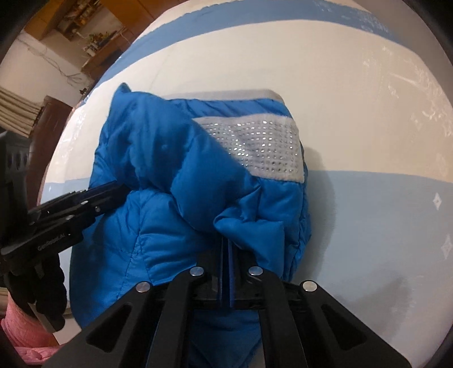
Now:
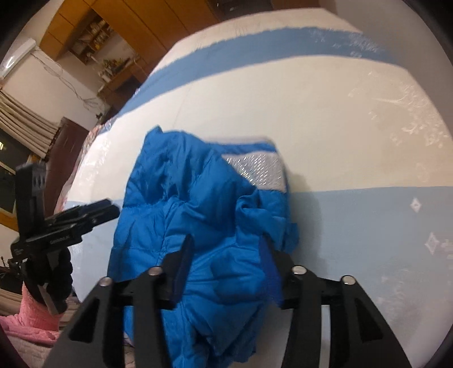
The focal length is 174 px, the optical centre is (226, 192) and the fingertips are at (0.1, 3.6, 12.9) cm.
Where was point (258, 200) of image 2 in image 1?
[260, 194]
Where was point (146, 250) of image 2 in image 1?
[114, 249]
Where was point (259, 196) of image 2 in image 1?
[262, 189]
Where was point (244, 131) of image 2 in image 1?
[237, 86]
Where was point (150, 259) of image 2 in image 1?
[119, 261]
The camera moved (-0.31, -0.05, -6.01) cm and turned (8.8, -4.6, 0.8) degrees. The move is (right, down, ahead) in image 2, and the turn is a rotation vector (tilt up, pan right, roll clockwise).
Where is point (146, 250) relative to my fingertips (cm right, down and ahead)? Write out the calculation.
Same point in image 1: (114, 249)
Lens distortion: too large to triangulate
Estimated depth ≈ 19.7 cm
Right of the camera ≈ -10.2 cm
Down from the camera ≈ 7.4 cm
Offset = (right, down, depth) − fingertips = (-10.2, 7.4, 19.7) − (0.1, 3.6, 12.9) = (-10.3, 3.8, 6.8) cm
Is that point where the fingertips would close? no
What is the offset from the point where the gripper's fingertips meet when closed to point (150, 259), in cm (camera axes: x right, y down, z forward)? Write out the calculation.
Same point in image 1: (119, 261)
Lens distortion: too large to triangulate
Estimated depth ≈ 19.0 cm
Right of the camera ≈ -9.4 cm
Down from the camera ≈ 8.3 cm
Offset = (right, down, depth) − fingertips = (-9.4, 8.3, 19.0) − (0.1, 3.6, 12.9) = (-9.5, 4.7, 6.1) cm
Is that point where the fingertips would close? no
